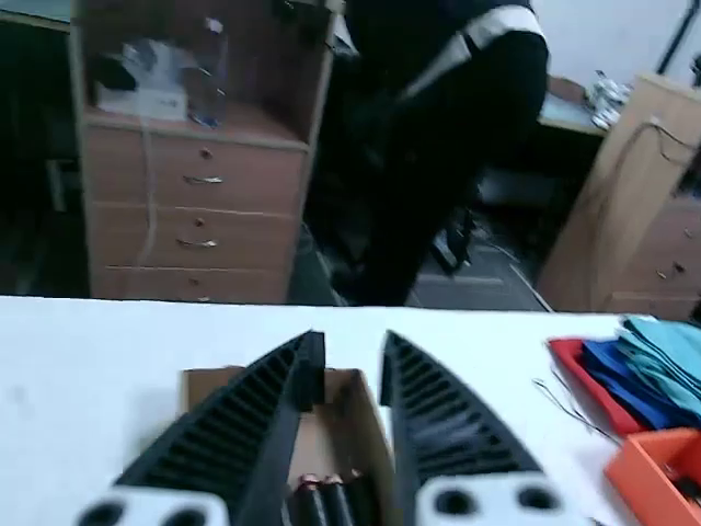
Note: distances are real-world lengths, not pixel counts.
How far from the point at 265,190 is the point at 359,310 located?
0.97 meters

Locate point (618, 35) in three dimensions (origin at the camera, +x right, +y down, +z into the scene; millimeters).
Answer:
(1537, -1307, 2844)

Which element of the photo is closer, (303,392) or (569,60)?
(303,392)

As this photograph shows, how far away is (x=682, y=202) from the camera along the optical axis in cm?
192.3

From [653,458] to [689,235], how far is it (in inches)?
75.37

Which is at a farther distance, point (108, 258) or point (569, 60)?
point (569, 60)

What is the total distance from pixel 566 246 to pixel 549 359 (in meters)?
1.91

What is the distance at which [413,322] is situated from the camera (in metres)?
0.65

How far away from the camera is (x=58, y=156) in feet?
6.69

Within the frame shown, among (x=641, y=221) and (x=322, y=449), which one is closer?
(x=322, y=449)

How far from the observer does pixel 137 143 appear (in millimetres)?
1341

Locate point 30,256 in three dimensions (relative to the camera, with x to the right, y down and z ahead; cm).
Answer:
(-113.5, -2.2, 175.7)

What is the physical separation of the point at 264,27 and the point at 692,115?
1.54m

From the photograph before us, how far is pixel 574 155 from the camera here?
2.86 metres

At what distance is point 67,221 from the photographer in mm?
1972

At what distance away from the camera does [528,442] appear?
0.51 meters

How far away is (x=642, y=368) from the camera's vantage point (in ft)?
1.83

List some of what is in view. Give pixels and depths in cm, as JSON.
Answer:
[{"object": "box", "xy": [348, 421], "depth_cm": 46.0}]
